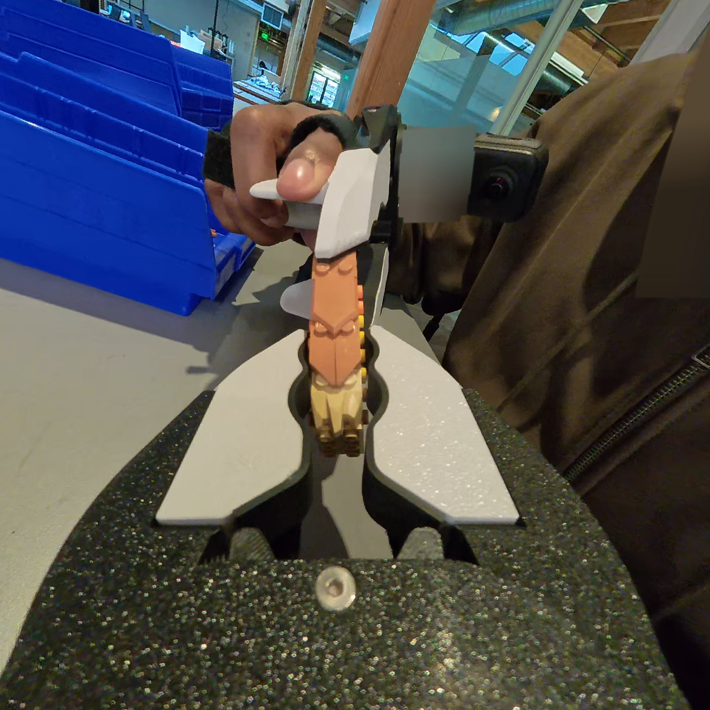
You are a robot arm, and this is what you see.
Q: How far are the surface at <686, 569> and the surface at <512, 227> from each other? A rough figure will do.
A: That's roughly 0.27 meters.
Q: How far are the surface at <337, 167> and the surface at <370, 241> from each other? A rough figure will do.
A: That's roughly 0.08 meters.
Q: How far are the surface at <314, 535> and the surface at <129, 499> from each other? A rough figure will do.
A: That's roughly 0.13 meters.
Q: I want to know how far the surface at <512, 227> is from the camera. A rough figure will do.
A: 0.33 meters, roughly.
Q: Please tell me the depth of the surface at <314, 535> as seen from the camera. A rough figure will do.
A: I'd estimate 0.17 meters.
Q: From where the camera is, is the surface at <129, 499> the more distant one compared to the surface at <337, 167>?
A: No.
Q: Which one's nearer, the surface at <686, 569> or the surface at <271, 510>?
A: The surface at <271, 510>, it seems.
